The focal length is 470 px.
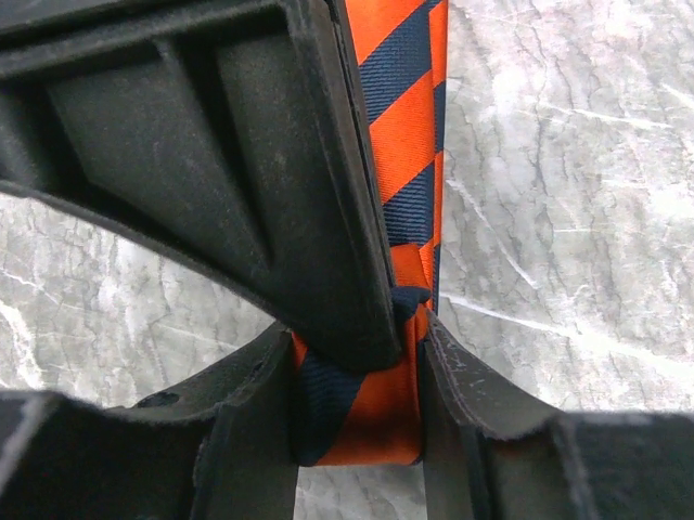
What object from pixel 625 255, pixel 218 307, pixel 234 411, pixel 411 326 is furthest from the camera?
pixel 218 307

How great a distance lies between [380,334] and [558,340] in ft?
0.24

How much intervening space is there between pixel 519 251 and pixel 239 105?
0.10 metres

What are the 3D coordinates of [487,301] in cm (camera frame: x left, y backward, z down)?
(-4.6, -15.1, 1.4)

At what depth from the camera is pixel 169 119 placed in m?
0.09

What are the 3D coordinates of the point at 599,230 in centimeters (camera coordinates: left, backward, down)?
(-8.3, -14.8, -1.0)

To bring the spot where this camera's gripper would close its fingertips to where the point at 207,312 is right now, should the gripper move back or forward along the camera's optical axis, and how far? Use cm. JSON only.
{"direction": "forward", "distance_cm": 1.9}

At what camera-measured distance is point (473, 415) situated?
6.7 centimetres

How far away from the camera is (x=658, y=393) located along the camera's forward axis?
0.448 ft

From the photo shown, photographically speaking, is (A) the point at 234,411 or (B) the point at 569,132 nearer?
(A) the point at 234,411

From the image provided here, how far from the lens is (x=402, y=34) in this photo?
159 mm

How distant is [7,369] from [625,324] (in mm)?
216

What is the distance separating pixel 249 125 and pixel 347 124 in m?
0.02

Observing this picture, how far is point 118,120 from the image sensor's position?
0.283ft

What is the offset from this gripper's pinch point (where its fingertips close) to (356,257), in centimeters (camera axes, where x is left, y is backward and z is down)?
(0.5, 5.5, -1.9)

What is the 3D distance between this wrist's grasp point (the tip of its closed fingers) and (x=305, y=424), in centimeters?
4.4

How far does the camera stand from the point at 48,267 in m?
0.18

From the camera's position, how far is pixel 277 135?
8.4cm

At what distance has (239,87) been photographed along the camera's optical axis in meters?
0.08

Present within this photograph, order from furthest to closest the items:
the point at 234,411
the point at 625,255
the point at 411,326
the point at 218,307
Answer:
the point at 218,307 > the point at 625,255 > the point at 411,326 > the point at 234,411

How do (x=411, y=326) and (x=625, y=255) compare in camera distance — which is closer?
(x=411, y=326)

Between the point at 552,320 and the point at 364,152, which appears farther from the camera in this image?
the point at 552,320

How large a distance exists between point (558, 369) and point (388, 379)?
0.07 metres

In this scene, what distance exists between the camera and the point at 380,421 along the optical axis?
0.11 m

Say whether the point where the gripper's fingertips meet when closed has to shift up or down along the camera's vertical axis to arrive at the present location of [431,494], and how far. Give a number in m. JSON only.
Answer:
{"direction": "down", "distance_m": 0.033}

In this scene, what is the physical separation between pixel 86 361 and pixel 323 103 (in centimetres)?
14.5

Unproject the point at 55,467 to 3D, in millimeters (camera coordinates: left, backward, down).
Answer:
(23, -38, 16)
